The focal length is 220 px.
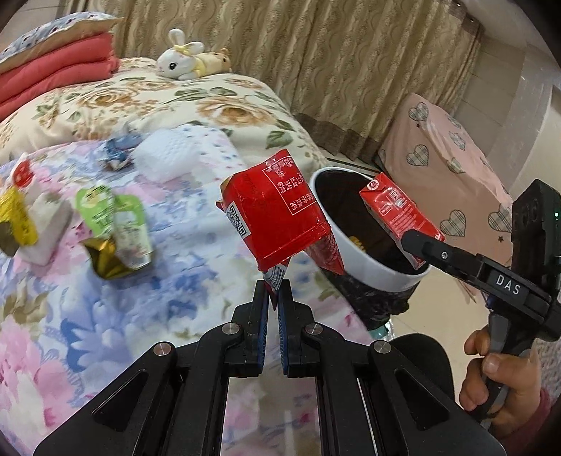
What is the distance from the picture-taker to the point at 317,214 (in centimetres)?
9.6

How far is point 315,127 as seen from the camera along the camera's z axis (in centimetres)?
159.7

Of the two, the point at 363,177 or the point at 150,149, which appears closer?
the point at 150,149

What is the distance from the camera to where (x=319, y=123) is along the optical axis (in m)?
1.575

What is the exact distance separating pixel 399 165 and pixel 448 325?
4.099ft

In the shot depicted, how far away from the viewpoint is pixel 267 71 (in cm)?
123.6

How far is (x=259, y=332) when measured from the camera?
0.258 ft

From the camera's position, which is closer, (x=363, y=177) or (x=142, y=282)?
(x=142, y=282)

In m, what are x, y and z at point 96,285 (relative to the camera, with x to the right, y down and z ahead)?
(-0.151, 0.048, 0.133)

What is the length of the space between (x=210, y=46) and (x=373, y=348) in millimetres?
1592

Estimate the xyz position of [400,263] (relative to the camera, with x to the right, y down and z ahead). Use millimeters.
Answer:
(186, 54, 306)

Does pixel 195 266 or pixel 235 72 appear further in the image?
pixel 235 72

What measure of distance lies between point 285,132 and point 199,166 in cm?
24.4

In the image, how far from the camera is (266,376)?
5.25 inches

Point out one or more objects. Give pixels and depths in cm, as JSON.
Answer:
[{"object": "red wrapper", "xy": [277, 216], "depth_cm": 9.2}]

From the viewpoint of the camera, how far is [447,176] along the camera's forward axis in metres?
1.176

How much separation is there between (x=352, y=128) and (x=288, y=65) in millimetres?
742

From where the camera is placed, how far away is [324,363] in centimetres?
6.1
